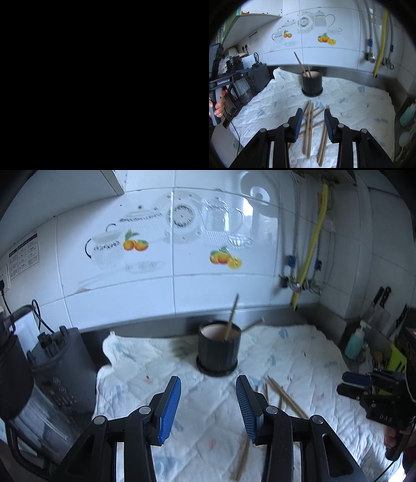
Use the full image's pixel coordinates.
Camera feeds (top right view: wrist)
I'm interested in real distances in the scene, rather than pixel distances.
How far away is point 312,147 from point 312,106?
0.599 ft

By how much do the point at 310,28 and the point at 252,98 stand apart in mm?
569

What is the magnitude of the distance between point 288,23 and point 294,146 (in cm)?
62.0

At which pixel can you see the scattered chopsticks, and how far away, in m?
(309, 124), 0.277 m

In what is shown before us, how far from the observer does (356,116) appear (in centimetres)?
28.2

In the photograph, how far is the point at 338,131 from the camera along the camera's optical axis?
2.73 inches

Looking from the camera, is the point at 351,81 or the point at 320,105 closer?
the point at 320,105

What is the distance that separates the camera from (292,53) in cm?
46.8

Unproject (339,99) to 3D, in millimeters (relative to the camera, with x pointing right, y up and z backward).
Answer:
(131, -51, -376)

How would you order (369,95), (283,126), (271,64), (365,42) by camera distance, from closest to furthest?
(283,126) < (365,42) < (369,95) < (271,64)

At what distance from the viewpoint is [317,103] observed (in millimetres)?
366

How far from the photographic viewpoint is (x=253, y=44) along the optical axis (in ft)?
1.64

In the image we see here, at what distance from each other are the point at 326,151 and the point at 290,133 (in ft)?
0.66

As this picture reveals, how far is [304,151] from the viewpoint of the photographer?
189 mm

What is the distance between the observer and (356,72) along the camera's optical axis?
15.41 inches

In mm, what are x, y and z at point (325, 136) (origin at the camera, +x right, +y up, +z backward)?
(43, -157, -226)

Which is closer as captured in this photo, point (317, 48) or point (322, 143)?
point (322, 143)

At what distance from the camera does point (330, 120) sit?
8.6 centimetres

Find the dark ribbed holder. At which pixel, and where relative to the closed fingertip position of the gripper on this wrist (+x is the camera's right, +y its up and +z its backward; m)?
[312, 84], offset (-0.004, 0.060, -0.236)
